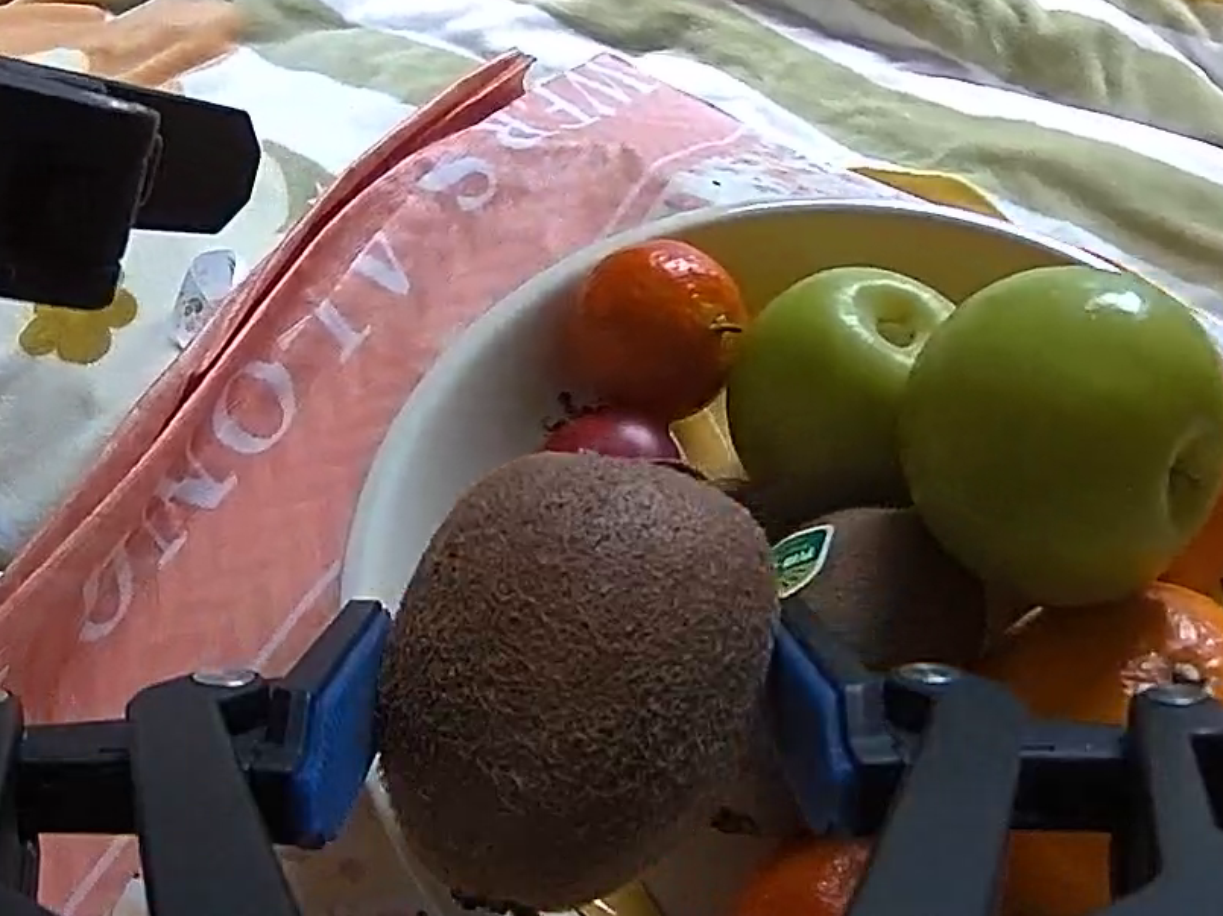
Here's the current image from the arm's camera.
How wide is the brown kiwi at pixel 579,644 where the fingers would close on it? Measure in cm. No need to be exact.
Answer: 4 centimetres
Identify whichever of the brown kiwi at pixel 579,644 and the tangerine at pixel 655,322 lies farther from the camera.
Answer: the tangerine
